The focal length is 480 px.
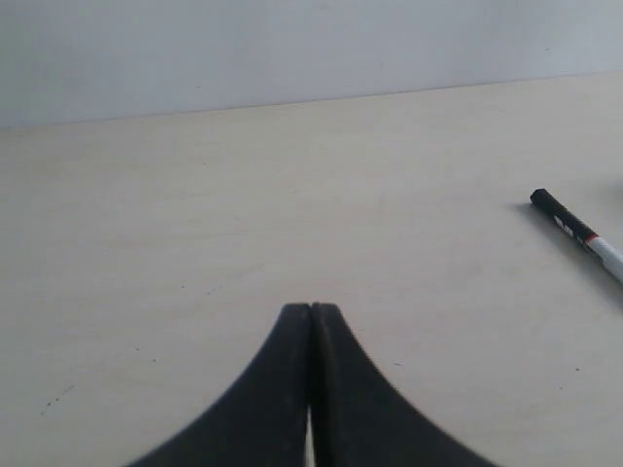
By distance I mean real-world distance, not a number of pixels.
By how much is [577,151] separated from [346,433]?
21.65 inches

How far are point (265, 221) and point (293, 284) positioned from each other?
3.47 inches

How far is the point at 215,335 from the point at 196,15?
16.25 inches

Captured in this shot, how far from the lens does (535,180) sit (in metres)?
0.481

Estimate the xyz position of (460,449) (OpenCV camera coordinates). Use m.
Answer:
(0.020, 0.031, 0.063)

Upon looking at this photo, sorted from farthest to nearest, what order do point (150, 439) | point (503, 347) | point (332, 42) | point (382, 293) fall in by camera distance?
point (332, 42) > point (382, 293) > point (503, 347) > point (150, 439)

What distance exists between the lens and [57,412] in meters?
0.291

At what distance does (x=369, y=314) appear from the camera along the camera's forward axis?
0.344 metres

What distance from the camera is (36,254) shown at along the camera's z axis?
413 millimetres

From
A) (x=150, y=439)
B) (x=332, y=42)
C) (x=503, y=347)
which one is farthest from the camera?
(x=332, y=42)

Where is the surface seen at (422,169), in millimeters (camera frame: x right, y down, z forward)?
(120, -45, 506)

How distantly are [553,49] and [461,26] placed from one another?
0.147 metres

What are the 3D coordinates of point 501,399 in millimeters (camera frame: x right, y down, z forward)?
(114, 111, 287)

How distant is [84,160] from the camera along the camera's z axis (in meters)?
0.548

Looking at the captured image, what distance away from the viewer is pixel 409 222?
0.432 metres

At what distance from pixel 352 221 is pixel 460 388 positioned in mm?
181

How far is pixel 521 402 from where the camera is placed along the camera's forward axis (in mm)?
286

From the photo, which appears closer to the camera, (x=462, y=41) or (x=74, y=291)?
(x=74, y=291)

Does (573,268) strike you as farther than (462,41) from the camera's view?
No

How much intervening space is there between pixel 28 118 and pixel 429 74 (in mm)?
538

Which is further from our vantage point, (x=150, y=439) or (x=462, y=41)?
(x=462, y=41)

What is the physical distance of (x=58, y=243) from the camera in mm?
424

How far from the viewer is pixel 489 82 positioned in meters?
0.695
